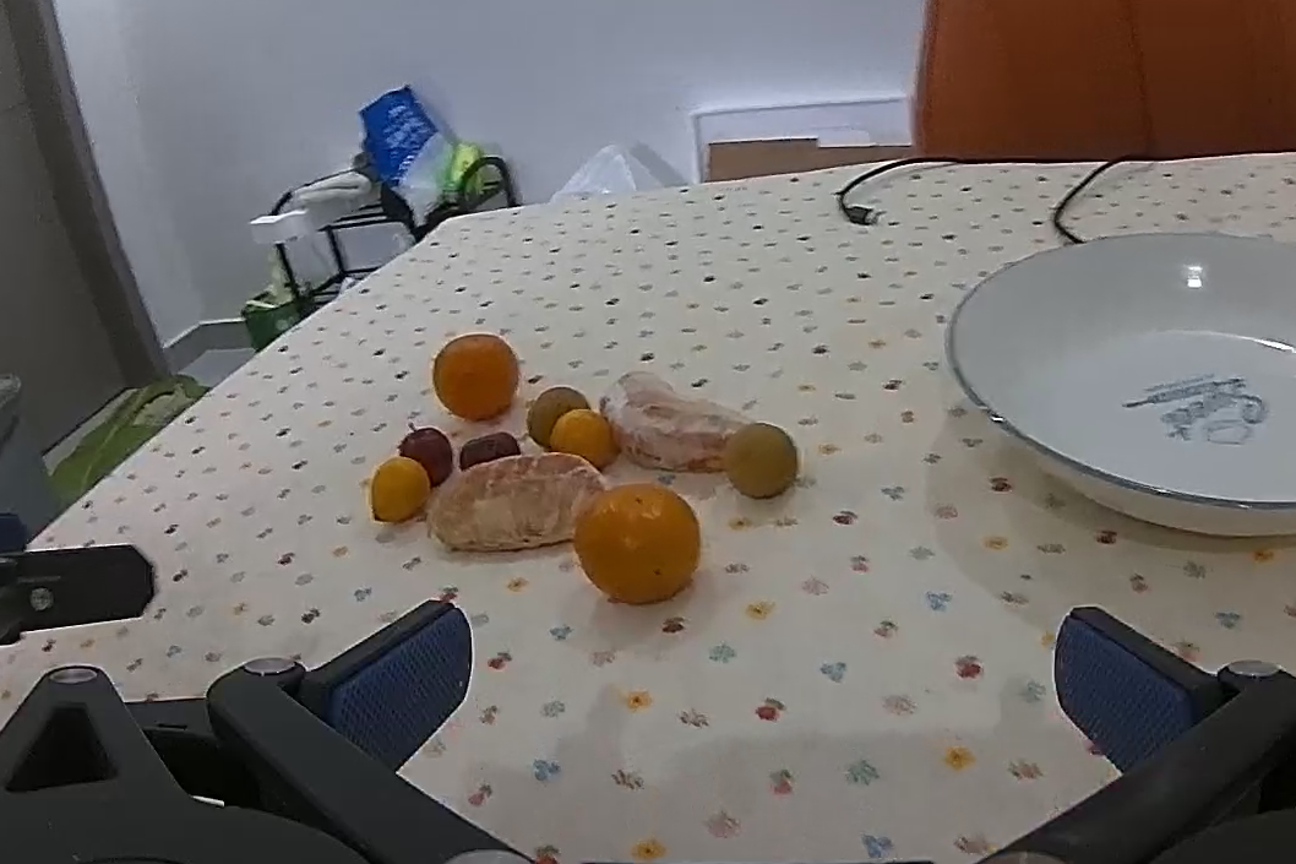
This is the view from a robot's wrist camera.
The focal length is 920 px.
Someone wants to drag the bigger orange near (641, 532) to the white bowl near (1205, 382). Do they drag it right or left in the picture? right
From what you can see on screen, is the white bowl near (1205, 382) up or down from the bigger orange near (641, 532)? up
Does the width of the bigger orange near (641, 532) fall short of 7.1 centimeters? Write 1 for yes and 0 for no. 1
